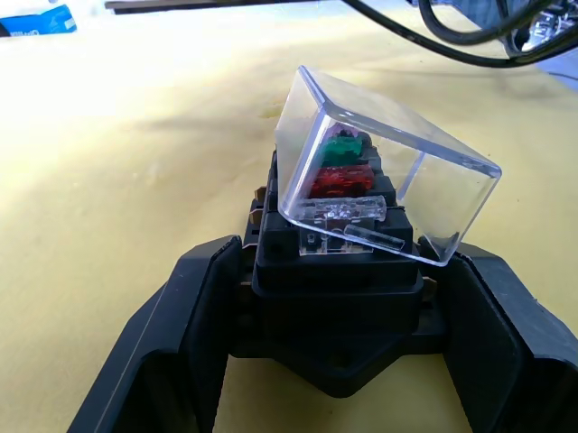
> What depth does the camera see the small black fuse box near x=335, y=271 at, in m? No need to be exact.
Somewhere near 0.07 m.
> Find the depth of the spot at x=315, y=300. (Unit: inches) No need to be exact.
It's about 3 in away.
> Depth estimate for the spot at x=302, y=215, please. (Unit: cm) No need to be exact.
8 cm, roughly.
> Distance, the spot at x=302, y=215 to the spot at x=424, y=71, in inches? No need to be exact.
Somewhere around 9 in.
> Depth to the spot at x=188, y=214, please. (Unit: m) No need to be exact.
I'd say 0.14 m.
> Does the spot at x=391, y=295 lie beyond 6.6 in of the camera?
Nope
